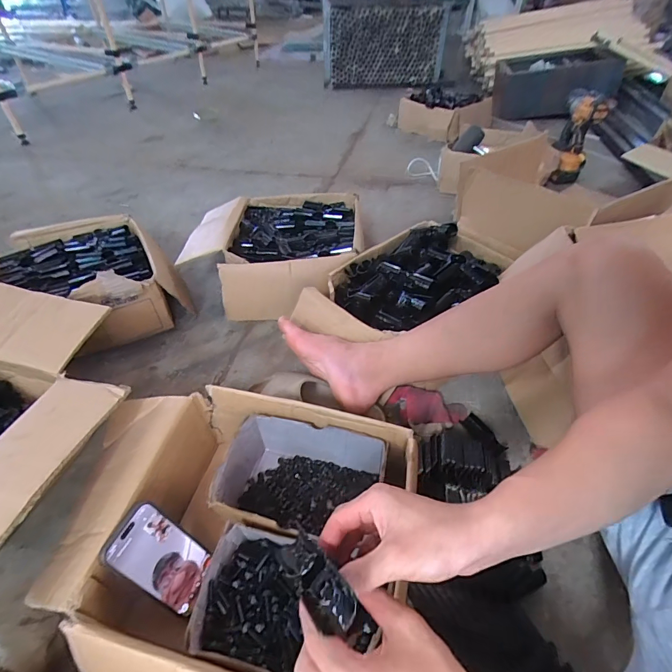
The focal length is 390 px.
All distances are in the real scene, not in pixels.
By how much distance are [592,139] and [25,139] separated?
2.62 m

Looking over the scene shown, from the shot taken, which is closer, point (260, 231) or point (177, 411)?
point (177, 411)

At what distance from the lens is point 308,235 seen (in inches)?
37.30

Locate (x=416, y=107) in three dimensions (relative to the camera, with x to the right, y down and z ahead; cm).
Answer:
(37.5, -106.1, 179.7)

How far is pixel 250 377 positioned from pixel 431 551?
545 mm

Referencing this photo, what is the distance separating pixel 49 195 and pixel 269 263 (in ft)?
4.05

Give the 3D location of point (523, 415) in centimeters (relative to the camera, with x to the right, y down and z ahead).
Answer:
(32.7, 13.8, 67.6)

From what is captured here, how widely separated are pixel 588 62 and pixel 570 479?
2.32 metres

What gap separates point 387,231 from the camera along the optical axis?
48.29 inches

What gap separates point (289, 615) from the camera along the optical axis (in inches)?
15.74

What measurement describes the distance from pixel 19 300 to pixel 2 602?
475 millimetres

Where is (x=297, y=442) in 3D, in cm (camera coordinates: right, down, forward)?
(-6.1, 16.7, 60.6)

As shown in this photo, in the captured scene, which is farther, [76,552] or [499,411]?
[499,411]

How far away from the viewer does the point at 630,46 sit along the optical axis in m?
1.95

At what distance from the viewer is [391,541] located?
30.5 centimetres

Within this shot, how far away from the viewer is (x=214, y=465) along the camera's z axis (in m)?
0.63

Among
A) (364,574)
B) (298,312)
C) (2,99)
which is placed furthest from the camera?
(2,99)

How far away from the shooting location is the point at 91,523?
1.504 ft

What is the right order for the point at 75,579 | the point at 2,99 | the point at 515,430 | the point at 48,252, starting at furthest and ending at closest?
the point at 2,99 > the point at 48,252 > the point at 515,430 > the point at 75,579

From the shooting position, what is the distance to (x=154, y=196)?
1413mm

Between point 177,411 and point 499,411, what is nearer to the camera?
point 177,411

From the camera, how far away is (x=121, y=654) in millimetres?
355

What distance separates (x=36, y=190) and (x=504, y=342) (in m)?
1.79
